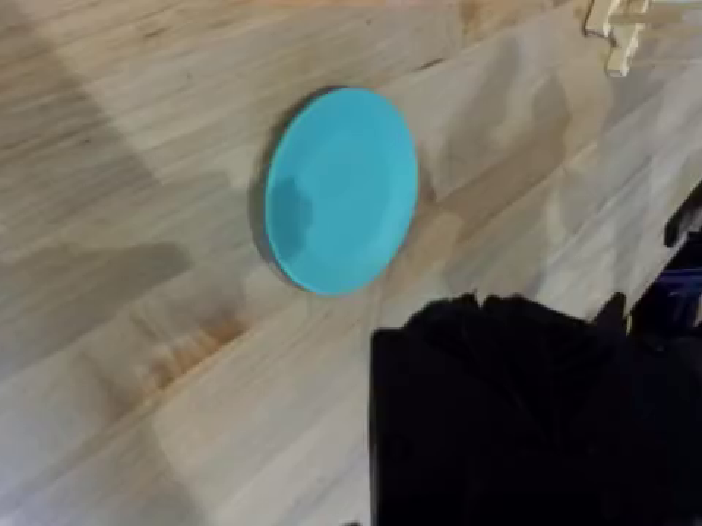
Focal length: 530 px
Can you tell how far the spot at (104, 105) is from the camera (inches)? It's about 8.1 in away.
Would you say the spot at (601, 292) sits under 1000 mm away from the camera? Yes.
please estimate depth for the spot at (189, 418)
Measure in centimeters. 27.0 cm, roughly.
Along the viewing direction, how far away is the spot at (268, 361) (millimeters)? 298 mm, roughly.
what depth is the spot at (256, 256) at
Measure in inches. Roughly 10.8 in.
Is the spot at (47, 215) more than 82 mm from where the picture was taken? Yes.
